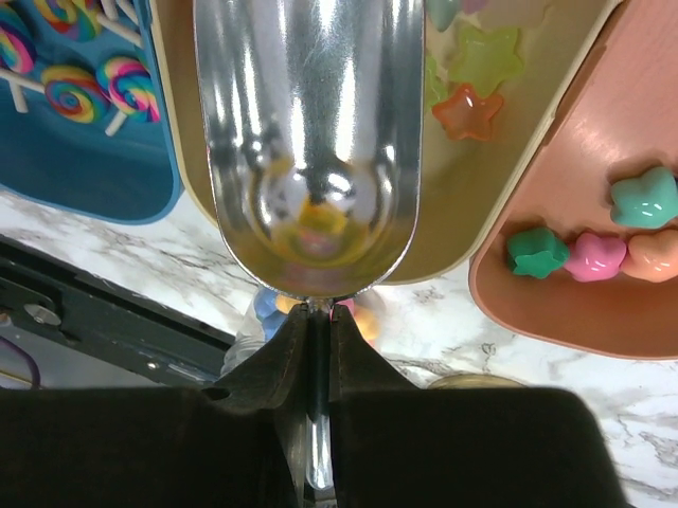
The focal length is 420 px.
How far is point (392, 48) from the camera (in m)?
0.10
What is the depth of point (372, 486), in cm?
2.9
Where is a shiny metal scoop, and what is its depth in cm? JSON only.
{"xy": [311, 84], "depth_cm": 10.9}
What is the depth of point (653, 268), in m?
0.16
